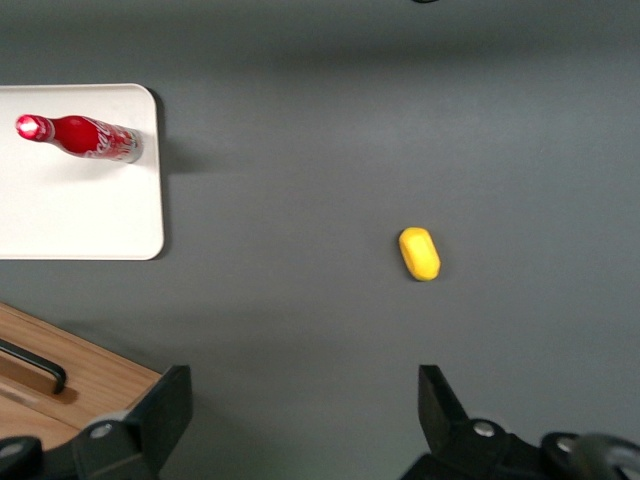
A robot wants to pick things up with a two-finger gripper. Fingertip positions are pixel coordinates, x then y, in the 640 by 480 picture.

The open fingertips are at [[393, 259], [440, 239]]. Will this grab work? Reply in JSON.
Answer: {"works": true}

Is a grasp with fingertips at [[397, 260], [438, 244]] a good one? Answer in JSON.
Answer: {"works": true}

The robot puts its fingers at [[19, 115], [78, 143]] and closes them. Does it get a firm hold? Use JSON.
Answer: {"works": true}

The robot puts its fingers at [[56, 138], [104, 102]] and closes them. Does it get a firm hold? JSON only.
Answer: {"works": false, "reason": "finger_hits_object"}

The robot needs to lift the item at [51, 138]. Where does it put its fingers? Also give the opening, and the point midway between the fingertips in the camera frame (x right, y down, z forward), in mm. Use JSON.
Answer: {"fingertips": [[33, 100], [70, 157]], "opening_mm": 75, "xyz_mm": [-314, -128, 439]}

